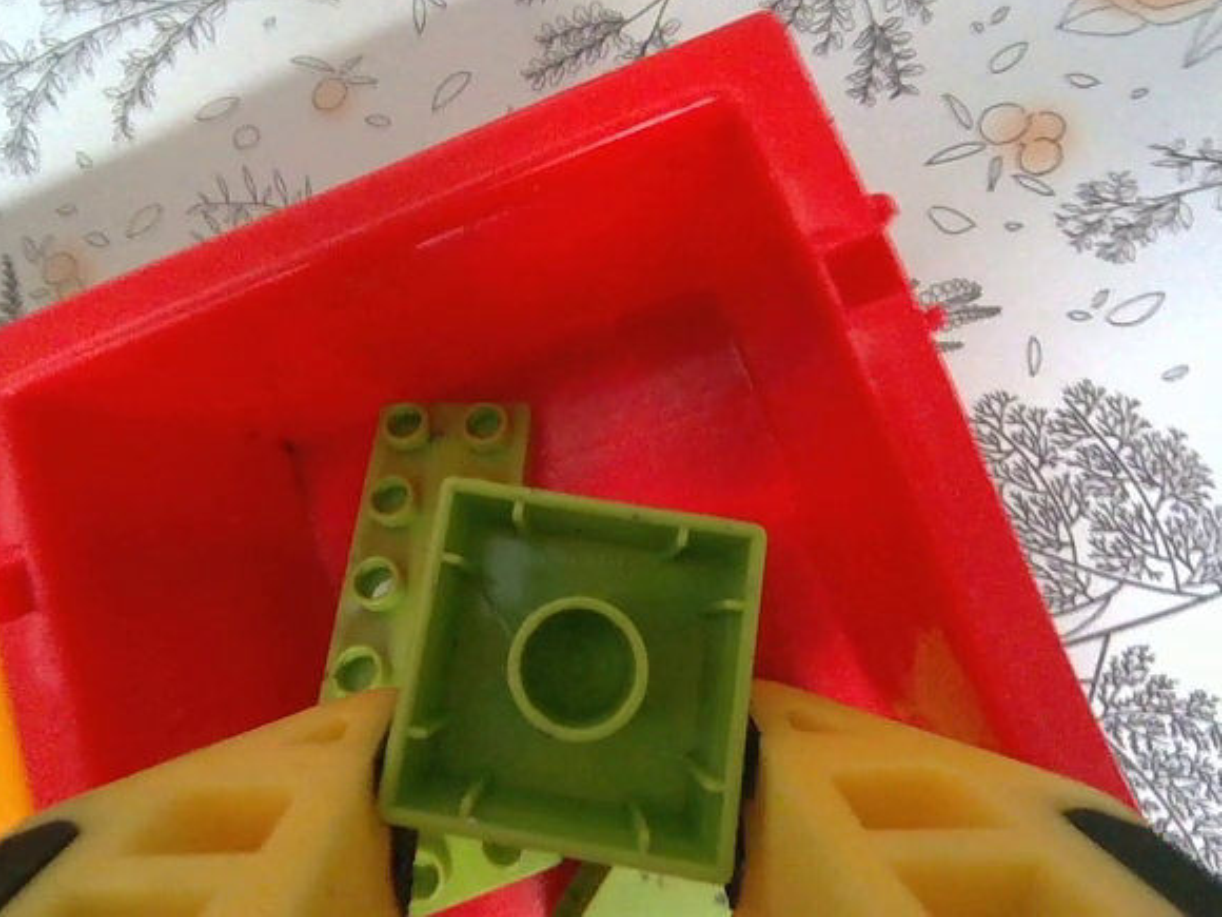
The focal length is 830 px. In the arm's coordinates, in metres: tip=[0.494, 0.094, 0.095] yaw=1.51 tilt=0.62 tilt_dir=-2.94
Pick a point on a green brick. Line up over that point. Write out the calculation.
Green brick: at (582, 665)
Going straight down, the gripper lands at: (564, 724)
Error right in the image ≈ 0.004 m
Error up in the image ≈ 0.008 m
Image right, in the arm's axes = (cos(yaw), sin(yaw)) = (cos(1.51), sin(1.51)) = (0.061, 0.998)
Image up, in the arm's axes = (-sin(yaw), cos(yaw)) = (-0.998, 0.061)
Move = error right × image right + error up × image up = 0.004 × (0.061, 0.998) + 0.008 × (-0.998, 0.061) = (-0.008, 0.004) m
New position = tip + move = (0.494, 0.094) + (-0.008, 0.004) = (0.486, 0.098) m
Length of the move = √((-0.008)² + 0.004²) = 0.009 m
Lined up to begin with (within 0.02 m)? 0.009 < 0.02, so yes
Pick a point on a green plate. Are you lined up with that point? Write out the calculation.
Green plate: at (403, 517)
Going straight down, the gripper lands at: (564, 724)
Error right in the image ≈ -0.038 m
Error up in the image ≈ 0.026 m
Image right, in the arm's axes = (cos(yaw), sin(yaw)) = (cos(1.51), sin(1.51)) = (0.061, 0.998)
Image up, in the arm's axes = (-sin(yaw), cos(yaw)) = (-0.998, 0.061)
Move = error right × image right + error up × image up = -0.038 × (0.061, 0.998) + 0.026 × (-0.998, 0.061) = (-0.028, -0.036) m
New position = tip + move = (0.494, 0.094) + (-0.028, -0.036) = (0.466, 0.058) m
Length of the move = √((-0.028)² + (-0.036)²) = 0.046 m
Lined up (within 0.02 m)? 0.046 ≥ 0.02, so no
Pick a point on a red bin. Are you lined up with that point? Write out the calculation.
Red bin: at (506, 138)
Going straight down, the gripper lands at: (564, 724)
Error right in the image ≈ -0.005 m
Error up in the image ≈ 0.070 m
Image right, in the arm's axes = (cos(yaw), sin(yaw)) = (cos(1.51), sin(1.51)) = (0.061, 0.998)
Image up, in the arm's axes = (-sin(yaw), cos(yaw)) = (-0.998, 0.061)
Move = error right × image right + error up × image up = -0.005 × (0.061, 0.998) + 0.070 × (-0.998, 0.061) = (-0.070, -0.001) m
New position = tip + move = (0.494, 0.094) + (-0.070, -0.001) = (0.424, 0.093) m
Length of the move = √((-0.070)² + (-0.001)²) = 0.070 m
Lined up (within 0.02 m)? 0.070 ≥ 0.02, so no
